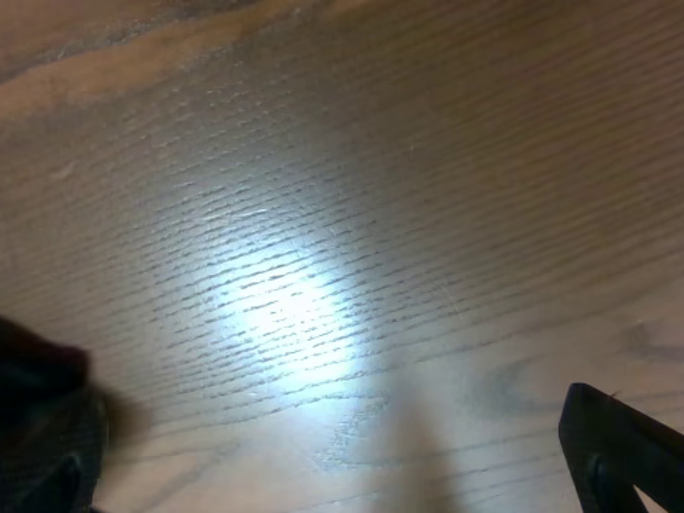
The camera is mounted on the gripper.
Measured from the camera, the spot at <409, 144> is 0.185m away.
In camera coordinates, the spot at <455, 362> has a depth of 0.234m.
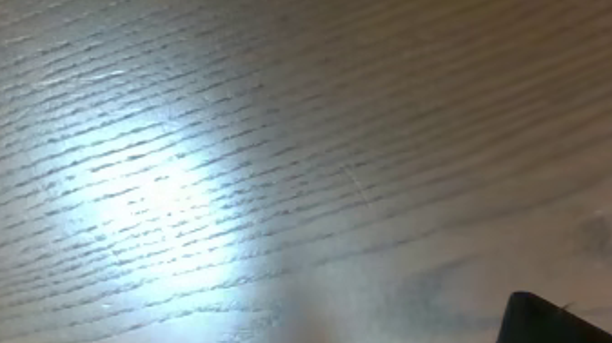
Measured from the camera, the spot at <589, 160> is 0.237m away.
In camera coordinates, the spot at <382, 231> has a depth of 0.237m.
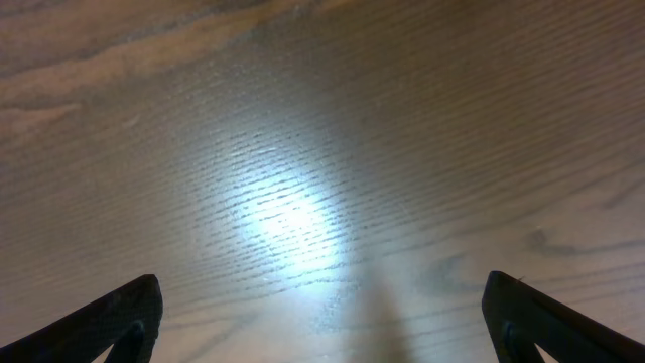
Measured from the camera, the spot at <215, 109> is 0.183m away.
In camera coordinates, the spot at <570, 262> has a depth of 0.241m.
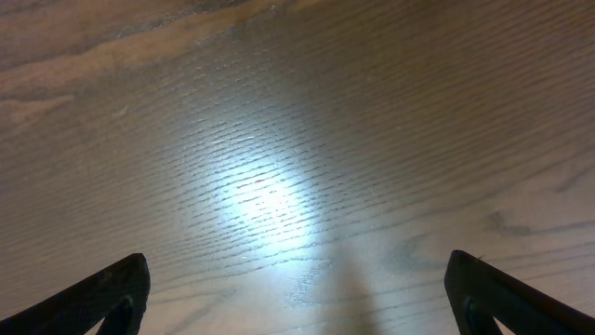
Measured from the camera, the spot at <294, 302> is 0.260m away.
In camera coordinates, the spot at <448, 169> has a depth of 0.210m.
